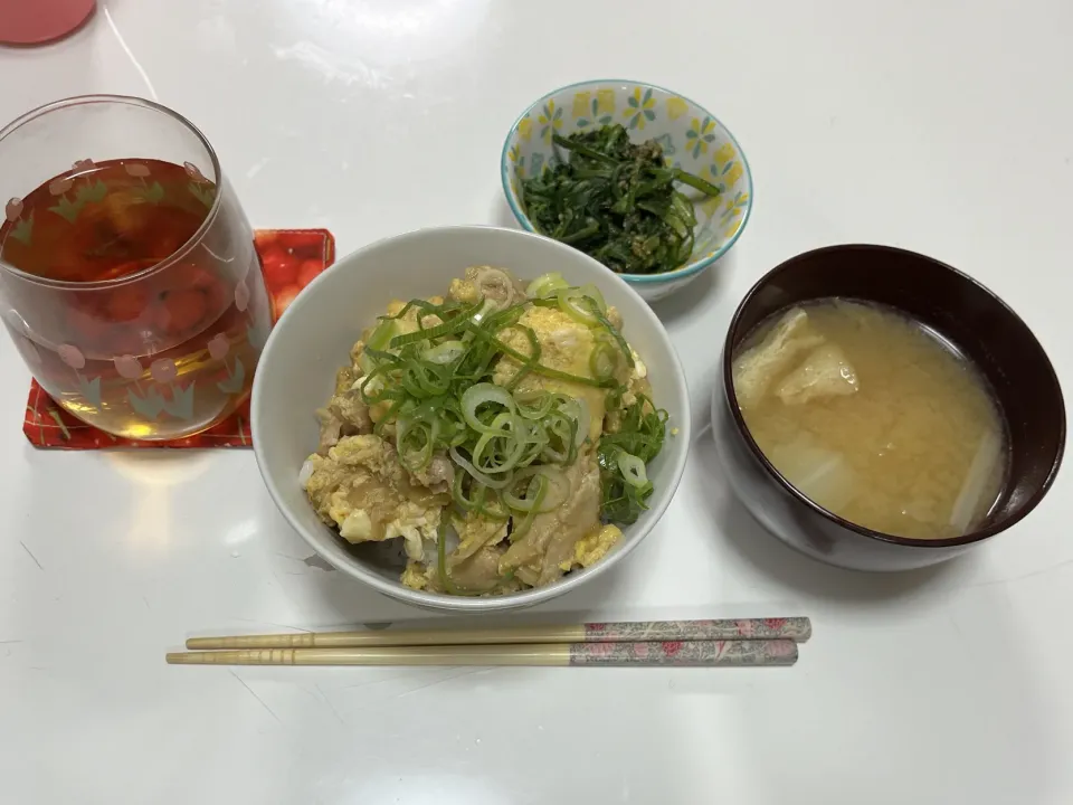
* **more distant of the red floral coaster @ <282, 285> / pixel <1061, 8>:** pixel <1061, 8>
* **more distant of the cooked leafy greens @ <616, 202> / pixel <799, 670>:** the cooked leafy greens @ <616, 202>
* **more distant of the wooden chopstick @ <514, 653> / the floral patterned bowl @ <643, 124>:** the floral patterned bowl
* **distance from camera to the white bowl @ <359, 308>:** 33 cm
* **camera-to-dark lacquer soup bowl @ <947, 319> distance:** 37 cm
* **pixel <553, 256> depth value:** 32 cm
